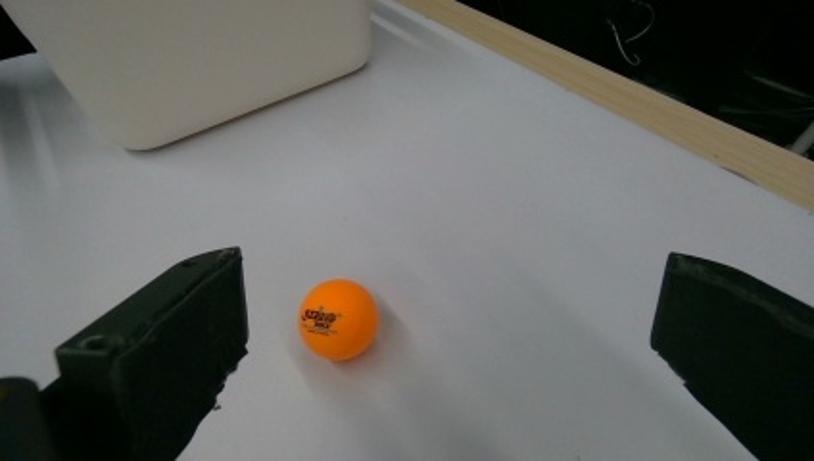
The orange table tennis ball measures 0.04 metres across.
The depth of the orange table tennis ball is 0.19 metres.
